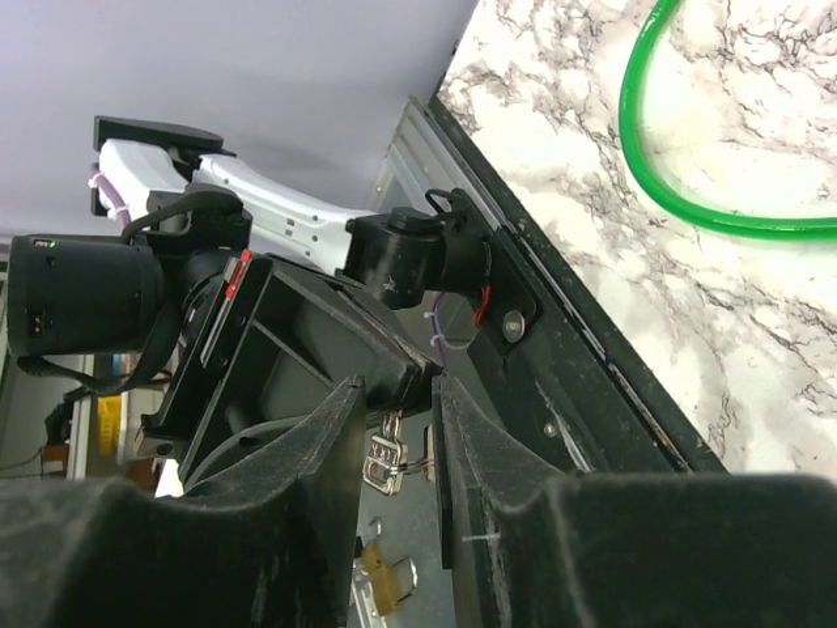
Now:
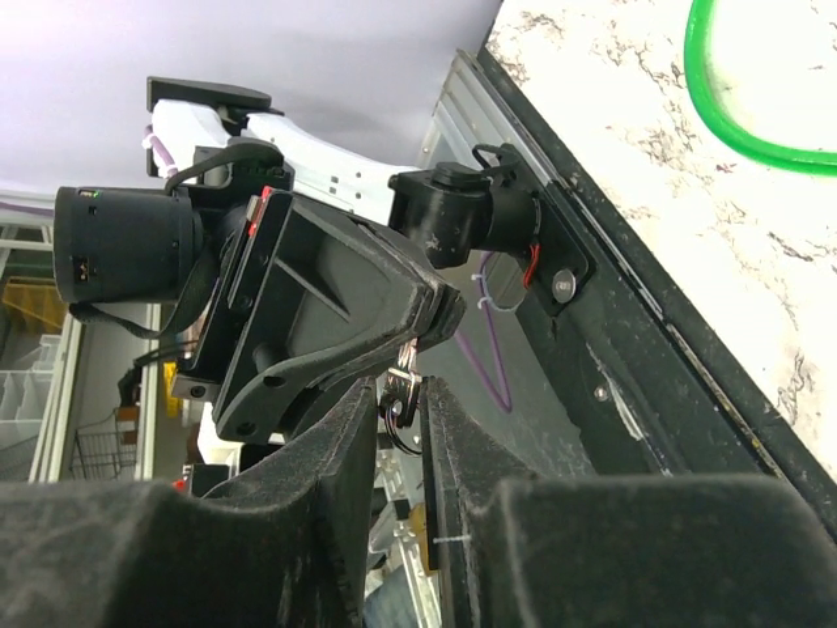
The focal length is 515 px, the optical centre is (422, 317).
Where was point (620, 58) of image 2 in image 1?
[562, 117]
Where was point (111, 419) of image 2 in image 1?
[36, 459]
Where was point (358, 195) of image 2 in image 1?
[315, 238]
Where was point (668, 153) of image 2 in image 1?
[607, 206]
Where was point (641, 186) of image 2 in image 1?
[583, 235]
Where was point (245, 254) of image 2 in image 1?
[222, 314]
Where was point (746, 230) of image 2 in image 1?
[676, 280]
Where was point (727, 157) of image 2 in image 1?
[658, 213]
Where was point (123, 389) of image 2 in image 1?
[51, 426]
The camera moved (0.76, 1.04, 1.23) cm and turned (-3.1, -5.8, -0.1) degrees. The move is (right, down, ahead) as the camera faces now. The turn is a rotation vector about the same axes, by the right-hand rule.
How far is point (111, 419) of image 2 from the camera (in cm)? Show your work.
In image 1: (36, 459)
Lens distortion: small
Corrected for the turn = (36, 459) rotated by (3.1, 5.8, 0.1) degrees = (116, 421)
Disparity in x = 116 - 111 = 5 px, too small to triangulate
Depth by eye ≈ 210.5 cm
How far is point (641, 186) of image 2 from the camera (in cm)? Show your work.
In image 1: (583, 235)
Lens distortion: small
Corrected for the turn = (583, 235) rotated by (3.1, 5.8, 0.1) degrees = (645, 203)
Disparity in y = 203 - 186 = 17 px
Pixels from centre = 203 - 317 = -114 px
Depth = (focal length · move down - pixels from centre · move ahead) / disparity = (515 · 1.04 - (-114) · 1.23) / 17 = (535.6 - (-140.22)) / 17 = 675.82 / 17 = 39.8 cm
